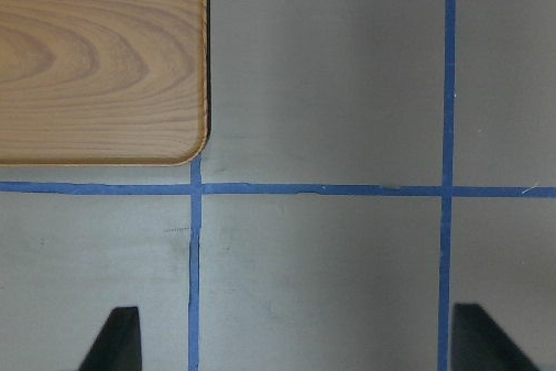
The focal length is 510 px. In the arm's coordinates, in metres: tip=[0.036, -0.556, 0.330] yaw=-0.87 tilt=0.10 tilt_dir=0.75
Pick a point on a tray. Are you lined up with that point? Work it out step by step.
Tray: at (53, 46)
Spot straight below the gripper: (267, 190)
Error right in the picture ≈ -0.205 m
Error up in the picture ≈ 0.140 m
Picture right, in the arm's axes = (cos(yaw), sin(yaw)) = (cos(-0.87), sin(-0.87)) = (0.645, -0.764)
Picture up, in the arm's axes = (-sin(yaw), cos(yaw)) = (0.764, 0.645)
Move = error right · picture right + error up · picture up = -0.205 · (0.645, -0.764) + 0.140 · (0.764, 0.645) = (-0.025, 0.247) m
Target = tip + move = (0.036, -0.556) + (-0.025, 0.247) = (0.011, -0.309) m
Length of the move = √((-0.025)² + 0.247²) = 0.248 m
Lined up (within 0.02 m)? 0.248 ≥ 0.02, so no
